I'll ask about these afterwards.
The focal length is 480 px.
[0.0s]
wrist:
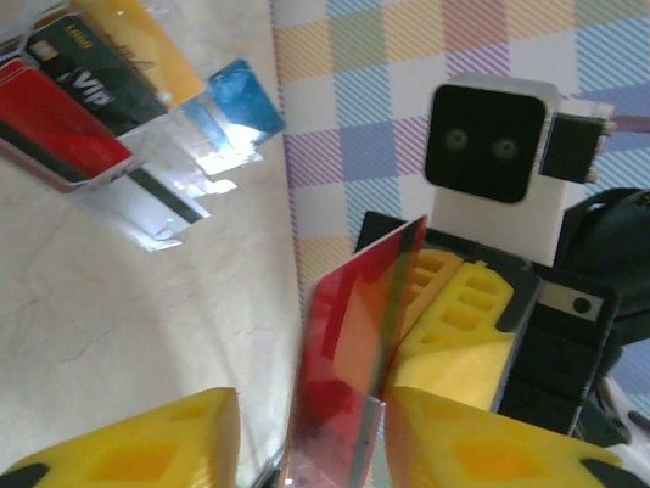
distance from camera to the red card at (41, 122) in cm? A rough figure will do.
26
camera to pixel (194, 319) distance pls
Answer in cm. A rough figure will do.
47
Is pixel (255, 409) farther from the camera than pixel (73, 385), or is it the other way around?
pixel (255, 409)
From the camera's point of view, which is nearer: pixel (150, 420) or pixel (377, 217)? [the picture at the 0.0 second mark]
pixel (150, 420)
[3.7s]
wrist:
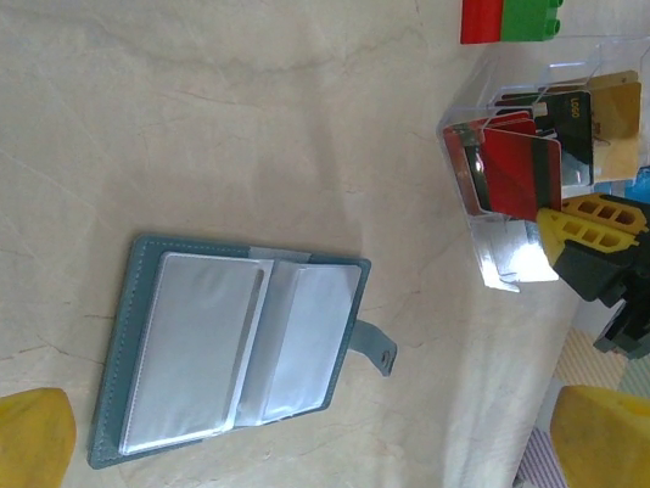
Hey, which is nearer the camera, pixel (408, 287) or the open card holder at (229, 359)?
open card holder at (229, 359)
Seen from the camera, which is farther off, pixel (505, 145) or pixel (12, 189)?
pixel (505, 145)
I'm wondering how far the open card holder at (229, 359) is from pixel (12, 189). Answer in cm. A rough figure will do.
13
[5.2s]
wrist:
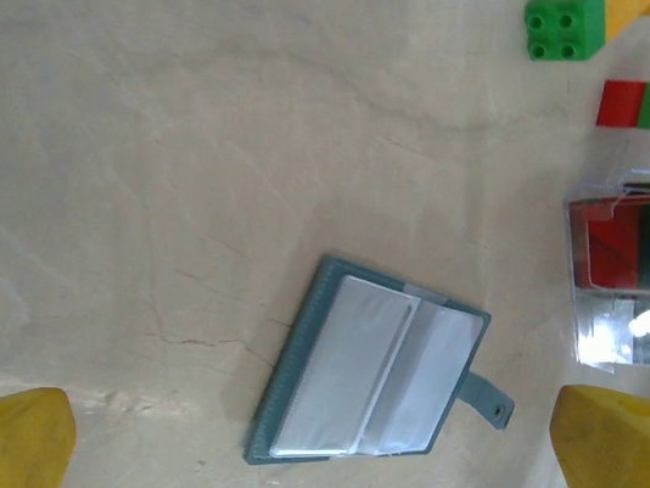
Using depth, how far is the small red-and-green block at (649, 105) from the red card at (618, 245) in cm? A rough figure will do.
10
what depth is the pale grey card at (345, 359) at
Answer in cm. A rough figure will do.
24
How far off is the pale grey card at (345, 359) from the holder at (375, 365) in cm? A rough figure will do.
2
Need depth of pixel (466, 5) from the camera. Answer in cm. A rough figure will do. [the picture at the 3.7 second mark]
31
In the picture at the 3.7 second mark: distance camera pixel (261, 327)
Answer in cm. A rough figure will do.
25
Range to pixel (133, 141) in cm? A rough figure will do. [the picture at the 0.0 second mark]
31
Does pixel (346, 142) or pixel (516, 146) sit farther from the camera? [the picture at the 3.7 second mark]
pixel (516, 146)
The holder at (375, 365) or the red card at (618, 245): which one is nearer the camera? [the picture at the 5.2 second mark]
holder
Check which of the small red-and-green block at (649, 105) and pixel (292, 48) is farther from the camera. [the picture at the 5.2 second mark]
small red-and-green block at (649, 105)
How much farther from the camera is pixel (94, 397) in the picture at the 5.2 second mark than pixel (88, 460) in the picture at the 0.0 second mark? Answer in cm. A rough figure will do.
11
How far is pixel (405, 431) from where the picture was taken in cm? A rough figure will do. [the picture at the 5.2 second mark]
29
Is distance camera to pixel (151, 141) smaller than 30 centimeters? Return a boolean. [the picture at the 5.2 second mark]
True
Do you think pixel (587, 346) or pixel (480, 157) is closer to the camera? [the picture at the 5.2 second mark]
pixel (480, 157)
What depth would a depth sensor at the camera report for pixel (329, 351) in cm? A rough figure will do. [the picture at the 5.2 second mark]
23
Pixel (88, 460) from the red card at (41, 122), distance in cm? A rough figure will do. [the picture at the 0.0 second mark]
26
